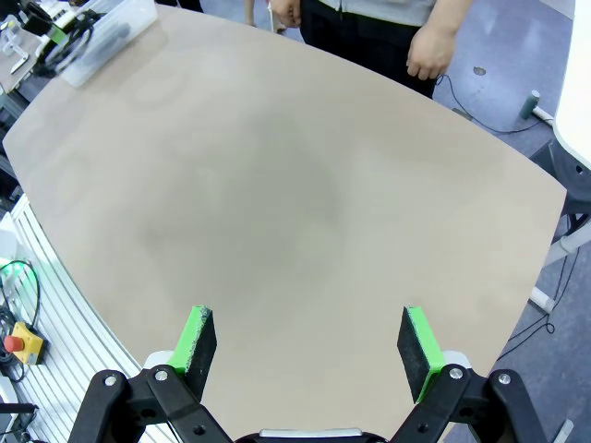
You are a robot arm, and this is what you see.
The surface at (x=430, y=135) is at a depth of 47.3 centimetres.
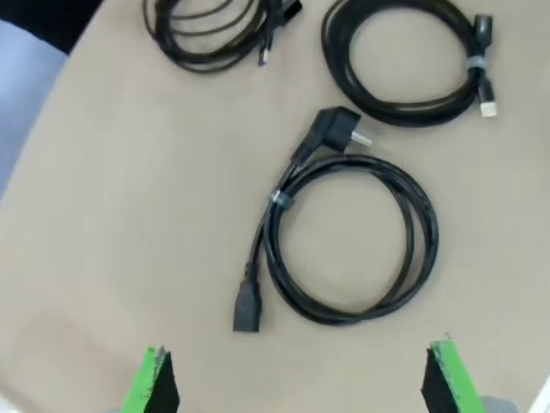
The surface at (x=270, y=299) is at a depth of 39.5 centimetres.
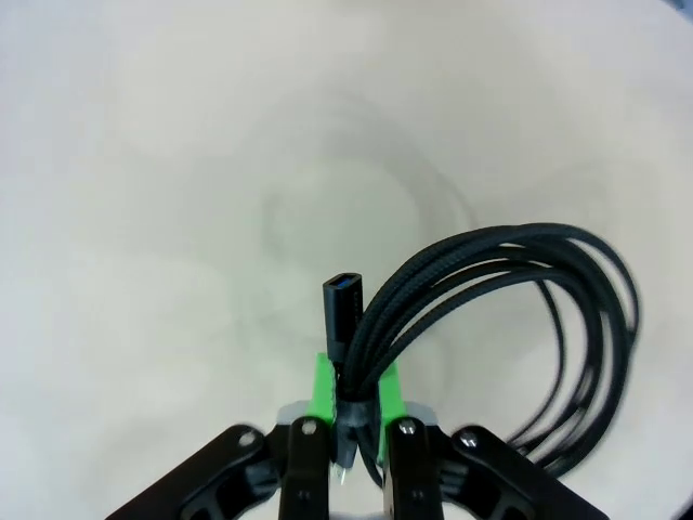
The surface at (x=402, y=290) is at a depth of 13.4 centimetres.
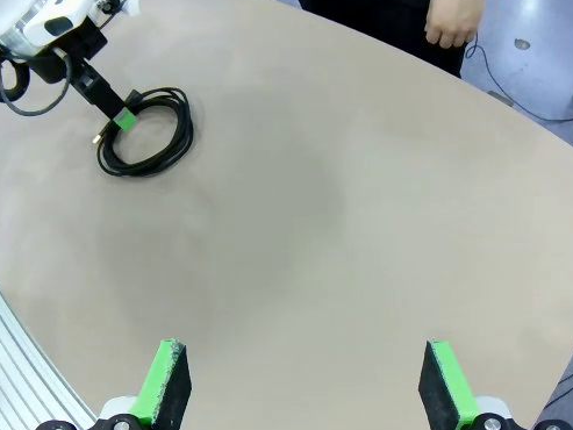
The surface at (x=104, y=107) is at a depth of 48.1 centimetres.
